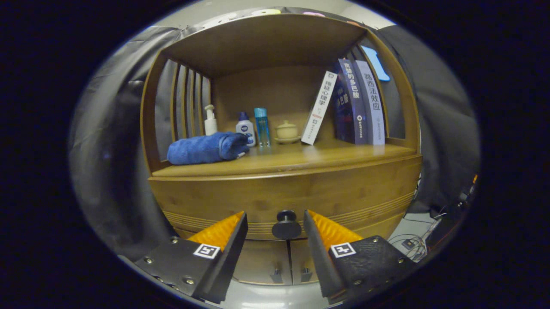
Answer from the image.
the shut wooden drawer seen at (284, 198) ↔ the spot at (229, 206) distance: 8.2 centimetres.
range to the shut wooden drawer seen at (284, 198): 18.2 centimetres.
front-most of the spot at (229, 206), the spot at (218, 77): The spot at (229, 206).
farther from camera (the spot at (315, 63) vs the spot at (382, 172)): The spot at (315, 63).
camera-to-spot at (311, 184) distance: 17.7 centimetres.
the spot at (270, 248) observed depth: 18.4 centimetres.
